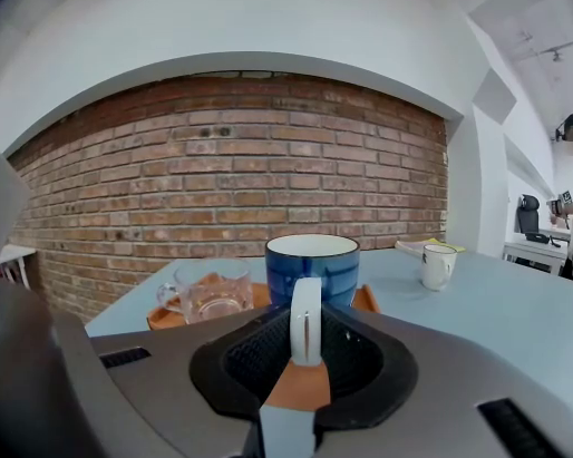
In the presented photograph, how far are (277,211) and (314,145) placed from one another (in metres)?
0.271

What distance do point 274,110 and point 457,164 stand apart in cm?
89.3

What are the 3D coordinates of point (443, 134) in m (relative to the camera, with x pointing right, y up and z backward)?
(0.804, 0.498, -0.585)

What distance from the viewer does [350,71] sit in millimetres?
420

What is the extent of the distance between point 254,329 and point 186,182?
599 millimetres

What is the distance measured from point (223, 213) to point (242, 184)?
0.383 ft

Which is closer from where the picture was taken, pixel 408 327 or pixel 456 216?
pixel 408 327

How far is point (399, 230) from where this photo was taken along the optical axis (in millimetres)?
632

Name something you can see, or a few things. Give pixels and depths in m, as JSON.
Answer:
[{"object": "red brick wall", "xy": [221, 163], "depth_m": 0.534}]

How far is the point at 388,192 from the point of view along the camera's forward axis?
1.977 ft

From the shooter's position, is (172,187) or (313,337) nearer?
(313,337)

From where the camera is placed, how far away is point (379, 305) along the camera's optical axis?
27.5 centimetres

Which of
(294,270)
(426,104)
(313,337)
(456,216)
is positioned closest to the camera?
(313,337)

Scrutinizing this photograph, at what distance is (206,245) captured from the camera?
1.865 ft

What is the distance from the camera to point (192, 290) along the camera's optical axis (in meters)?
0.147

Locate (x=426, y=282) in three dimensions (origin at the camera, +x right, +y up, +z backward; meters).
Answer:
(0.318, -0.127, -0.303)

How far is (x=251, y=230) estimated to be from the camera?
57.6 centimetres

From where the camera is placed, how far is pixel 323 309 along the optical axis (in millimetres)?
95
